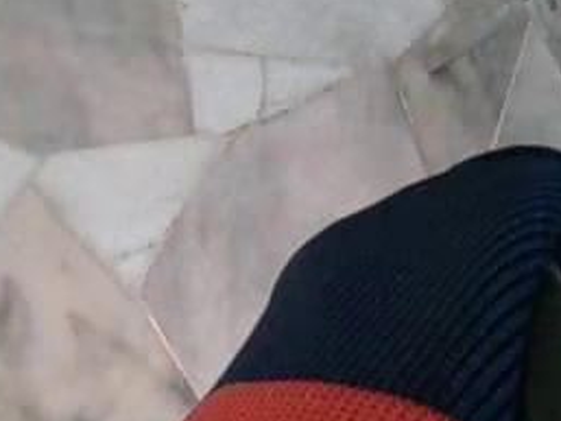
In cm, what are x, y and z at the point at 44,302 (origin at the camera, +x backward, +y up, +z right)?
(-83.0, -8.7, -22.1)

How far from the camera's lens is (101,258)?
0.842m

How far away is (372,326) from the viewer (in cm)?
6.8

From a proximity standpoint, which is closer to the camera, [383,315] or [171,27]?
[383,315]

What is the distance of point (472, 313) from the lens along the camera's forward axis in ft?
0.221

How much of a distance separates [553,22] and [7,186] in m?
0.606

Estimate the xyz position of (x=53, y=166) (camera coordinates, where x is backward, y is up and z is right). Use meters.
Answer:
(-0.904, 0.042, -0.228)

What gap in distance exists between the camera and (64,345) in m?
0.804

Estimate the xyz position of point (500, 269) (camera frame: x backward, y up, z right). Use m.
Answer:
(-0.072, -0.005, 0.018)

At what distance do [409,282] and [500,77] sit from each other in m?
0.813

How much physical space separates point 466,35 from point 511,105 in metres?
0.093

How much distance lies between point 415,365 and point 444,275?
1.1cm

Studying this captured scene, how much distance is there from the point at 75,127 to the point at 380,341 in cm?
88.8

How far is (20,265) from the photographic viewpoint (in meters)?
0.856

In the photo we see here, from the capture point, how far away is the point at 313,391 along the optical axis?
6.4cm

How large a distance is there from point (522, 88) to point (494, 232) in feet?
2.618

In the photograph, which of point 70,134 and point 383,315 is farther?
point 70,134

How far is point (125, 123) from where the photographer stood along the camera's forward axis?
912 millimetres

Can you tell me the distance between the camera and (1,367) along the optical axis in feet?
2.646

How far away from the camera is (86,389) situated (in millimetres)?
778
